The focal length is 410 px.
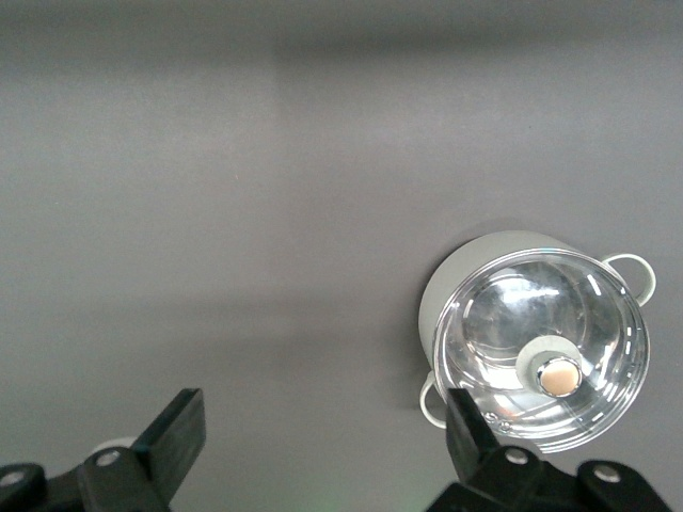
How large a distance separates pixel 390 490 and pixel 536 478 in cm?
66.3

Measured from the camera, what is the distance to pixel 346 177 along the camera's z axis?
57.4 centimetres

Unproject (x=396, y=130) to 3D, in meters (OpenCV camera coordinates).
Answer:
(0.070, -0.172, 0.558)

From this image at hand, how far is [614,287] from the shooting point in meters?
0.467

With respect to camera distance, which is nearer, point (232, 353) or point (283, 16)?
point (283, 16)

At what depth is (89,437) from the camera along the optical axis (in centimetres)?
68.1

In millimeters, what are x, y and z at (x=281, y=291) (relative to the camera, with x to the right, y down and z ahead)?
(-94, 51, 613)

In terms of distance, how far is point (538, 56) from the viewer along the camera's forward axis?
530mm

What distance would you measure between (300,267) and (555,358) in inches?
13.67

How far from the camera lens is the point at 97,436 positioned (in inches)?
26.78

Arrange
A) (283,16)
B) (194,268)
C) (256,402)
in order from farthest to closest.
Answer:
1. (256,402)
2. (194,268)
3. (283,16)

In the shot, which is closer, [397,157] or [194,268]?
[397,157]

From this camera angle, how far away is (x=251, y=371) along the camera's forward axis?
0.642 m

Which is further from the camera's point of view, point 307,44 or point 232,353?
point 232,353

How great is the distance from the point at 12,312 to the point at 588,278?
2.715 ft

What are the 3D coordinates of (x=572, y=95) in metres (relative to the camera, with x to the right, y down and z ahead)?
(0.299, -0.213, 0.537)

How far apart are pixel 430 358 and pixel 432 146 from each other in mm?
281

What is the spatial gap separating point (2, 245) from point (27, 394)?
0.247 m

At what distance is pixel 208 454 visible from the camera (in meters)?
0.676

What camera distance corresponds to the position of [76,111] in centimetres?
57.5

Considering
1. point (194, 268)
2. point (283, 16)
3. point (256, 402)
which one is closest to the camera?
point (283, 16)

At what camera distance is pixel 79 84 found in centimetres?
56.7

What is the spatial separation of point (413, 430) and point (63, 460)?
1.937ft
